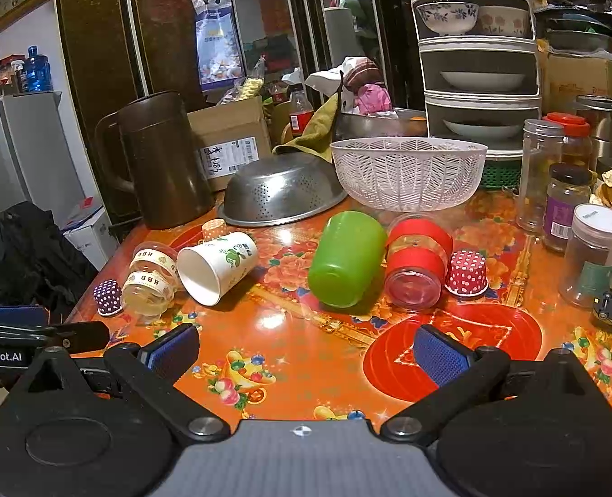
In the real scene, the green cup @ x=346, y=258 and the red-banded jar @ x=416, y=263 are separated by 6.5 cm, point to point.
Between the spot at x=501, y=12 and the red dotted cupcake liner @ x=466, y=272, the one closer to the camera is the red dotted cupcake liner @ x=466, y=272.
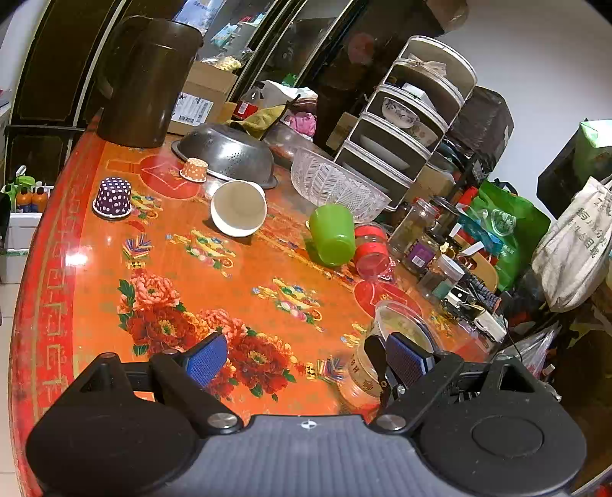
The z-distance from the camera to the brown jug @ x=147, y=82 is 36.7 cm.
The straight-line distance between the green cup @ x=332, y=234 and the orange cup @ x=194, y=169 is 24.6 cm.
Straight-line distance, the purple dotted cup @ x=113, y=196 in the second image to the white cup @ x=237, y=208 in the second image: 15.1 cm.
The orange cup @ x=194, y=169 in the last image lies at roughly 41.4 cm from the camera.
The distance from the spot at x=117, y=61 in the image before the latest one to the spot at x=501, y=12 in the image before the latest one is 119.5 cm.
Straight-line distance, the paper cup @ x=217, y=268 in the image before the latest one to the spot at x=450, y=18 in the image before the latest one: 50.7 cm.
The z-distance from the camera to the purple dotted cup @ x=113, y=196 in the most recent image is 24.3 cm.
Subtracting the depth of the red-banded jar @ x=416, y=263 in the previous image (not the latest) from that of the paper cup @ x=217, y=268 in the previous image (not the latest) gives 5.7 cm.
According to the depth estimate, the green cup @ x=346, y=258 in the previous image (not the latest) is 31.1 cm from the camera.
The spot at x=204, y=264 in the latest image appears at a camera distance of 28.6 cm.
